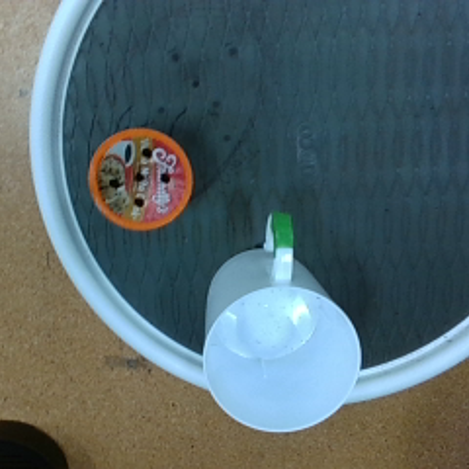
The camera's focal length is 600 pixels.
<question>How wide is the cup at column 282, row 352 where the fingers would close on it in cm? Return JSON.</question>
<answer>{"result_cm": 6.8}</answer>
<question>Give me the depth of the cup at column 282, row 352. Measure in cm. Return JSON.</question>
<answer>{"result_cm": 34.9}</answer>
